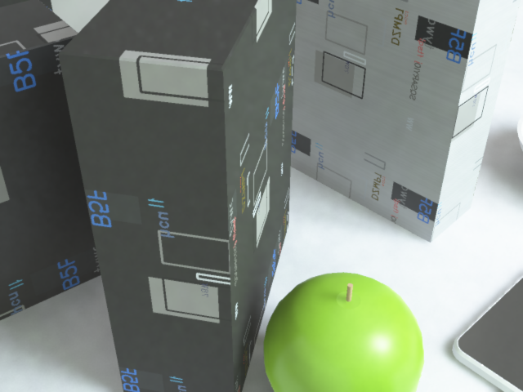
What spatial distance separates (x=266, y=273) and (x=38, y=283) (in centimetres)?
14.1

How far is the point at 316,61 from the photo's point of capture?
1.591 ft

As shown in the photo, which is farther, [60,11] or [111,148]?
[60,11]

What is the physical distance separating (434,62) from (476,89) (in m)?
0.033

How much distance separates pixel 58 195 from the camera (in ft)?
1.339

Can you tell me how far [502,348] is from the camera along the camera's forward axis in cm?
40.5

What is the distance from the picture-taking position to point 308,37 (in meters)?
0.480

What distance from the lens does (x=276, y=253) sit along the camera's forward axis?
1.499 ft

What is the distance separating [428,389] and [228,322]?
13.3 cm

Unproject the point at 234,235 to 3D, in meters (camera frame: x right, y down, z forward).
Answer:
(-0.012, 0.017, 0.309)

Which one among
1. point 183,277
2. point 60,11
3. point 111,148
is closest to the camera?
point 111,148

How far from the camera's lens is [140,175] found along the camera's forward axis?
0.942ft

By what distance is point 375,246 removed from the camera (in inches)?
19.10

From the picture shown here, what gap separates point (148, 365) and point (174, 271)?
75mm

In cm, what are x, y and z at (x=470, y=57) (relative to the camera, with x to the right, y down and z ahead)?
(11.9, -7.9, 40.1)

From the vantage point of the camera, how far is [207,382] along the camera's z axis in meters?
0.364

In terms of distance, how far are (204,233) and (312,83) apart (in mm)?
228

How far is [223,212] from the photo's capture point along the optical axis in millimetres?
290

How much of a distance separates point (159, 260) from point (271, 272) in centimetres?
14.2

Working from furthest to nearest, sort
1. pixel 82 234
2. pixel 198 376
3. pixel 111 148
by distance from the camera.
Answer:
pixel 82 234 → pixel 198 376 → pixel 111 148

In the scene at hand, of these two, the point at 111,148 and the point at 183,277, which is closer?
the point at 111,148

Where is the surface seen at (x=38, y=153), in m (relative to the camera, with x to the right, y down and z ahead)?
(-0.122, -0.023, 0.386)
